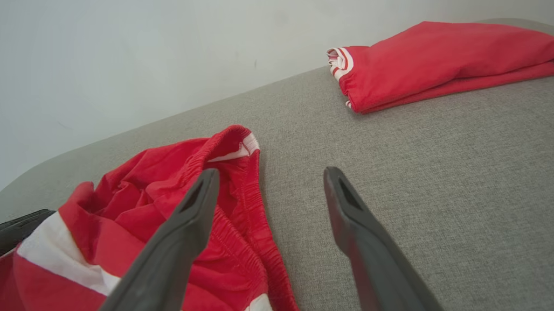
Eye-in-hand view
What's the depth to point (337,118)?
Around 26.9 centimeters.
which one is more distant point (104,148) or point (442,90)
Farther: point (104,148)
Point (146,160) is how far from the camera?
It's 25.1 centimeters away.
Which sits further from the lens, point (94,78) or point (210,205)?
Point (94,78).
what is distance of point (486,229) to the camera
Somewhere near 14.8 centimeters.
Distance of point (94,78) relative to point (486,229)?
They're about 74.7 centimeters apart.
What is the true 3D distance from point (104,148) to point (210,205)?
Looks like 43.7 centimeters.
